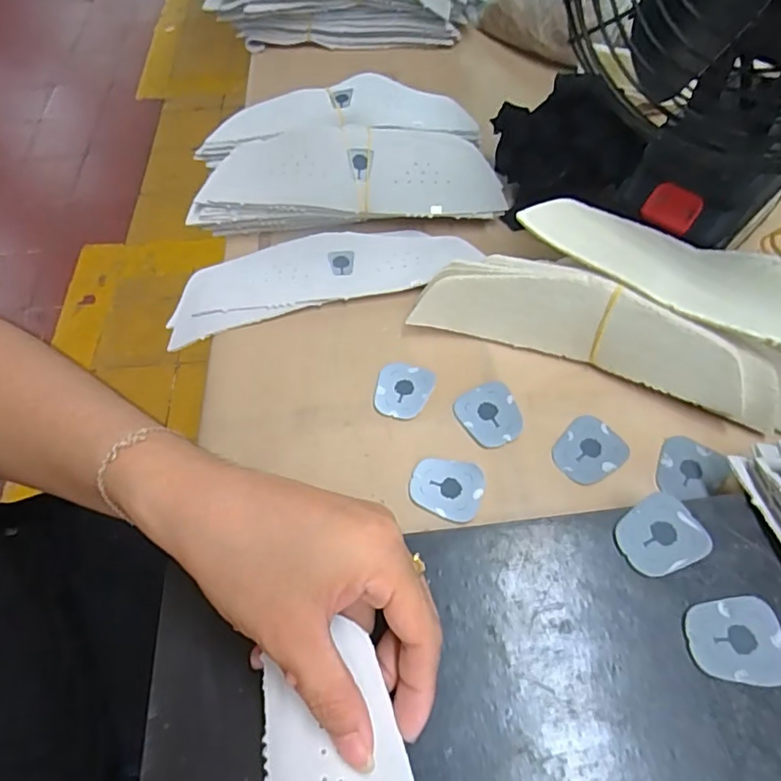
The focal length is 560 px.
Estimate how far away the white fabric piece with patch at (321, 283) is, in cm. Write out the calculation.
Edges: (166, 327), (474, 247)
Real size ~ 21.6 cm
Apparent size = sqrt((474 - 166)**2 + (327 - 247)**2) = 318 px
Depth = focal length * real size / apparent size = 560 * 21.6 / 318 = 38.0 cm
